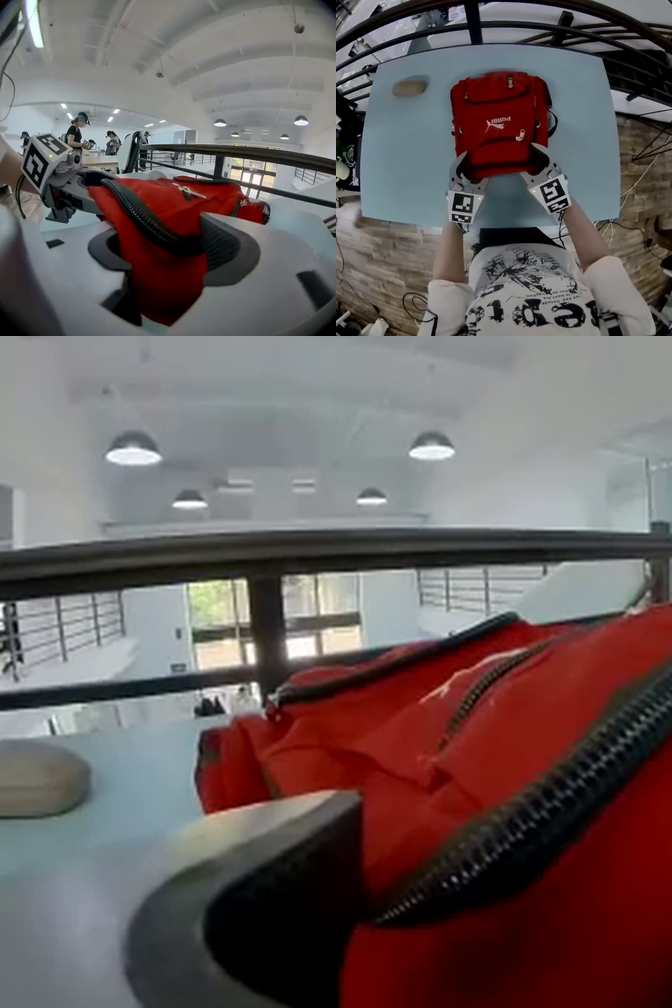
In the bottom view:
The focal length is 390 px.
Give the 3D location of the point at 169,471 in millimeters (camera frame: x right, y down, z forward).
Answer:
(-3066, -3214, 6606)

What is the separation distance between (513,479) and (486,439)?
28.11 inches

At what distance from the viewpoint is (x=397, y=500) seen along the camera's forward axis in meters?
7.139

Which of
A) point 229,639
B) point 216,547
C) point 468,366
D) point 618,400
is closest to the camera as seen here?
point 216,547

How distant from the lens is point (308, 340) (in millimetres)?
3720

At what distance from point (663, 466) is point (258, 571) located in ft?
19.473

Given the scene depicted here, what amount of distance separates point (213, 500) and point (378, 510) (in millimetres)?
2959

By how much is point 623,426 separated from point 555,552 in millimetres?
3352

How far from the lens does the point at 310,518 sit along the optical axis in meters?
7.019

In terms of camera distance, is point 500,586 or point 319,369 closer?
point 319,369

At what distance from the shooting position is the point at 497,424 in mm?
4378

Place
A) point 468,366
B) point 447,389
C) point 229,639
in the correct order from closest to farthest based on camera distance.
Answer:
point 468,366 → point 447,389 → point 229,639

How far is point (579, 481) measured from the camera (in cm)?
354.5

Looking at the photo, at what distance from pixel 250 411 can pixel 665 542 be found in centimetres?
610.9

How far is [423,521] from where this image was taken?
7.297 metres

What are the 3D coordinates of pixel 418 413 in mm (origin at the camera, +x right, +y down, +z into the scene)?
(980, -3878, 5154)

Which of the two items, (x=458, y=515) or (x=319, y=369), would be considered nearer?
(x=319, y=369)

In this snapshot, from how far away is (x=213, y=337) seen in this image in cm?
372.9

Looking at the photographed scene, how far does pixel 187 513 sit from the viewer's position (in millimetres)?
6996

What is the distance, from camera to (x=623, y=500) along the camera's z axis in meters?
4.208

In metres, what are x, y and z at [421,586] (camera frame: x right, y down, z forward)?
(1.710, -1.769, 8.097)

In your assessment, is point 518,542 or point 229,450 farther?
point 229,450

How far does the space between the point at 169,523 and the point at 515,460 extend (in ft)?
19.497
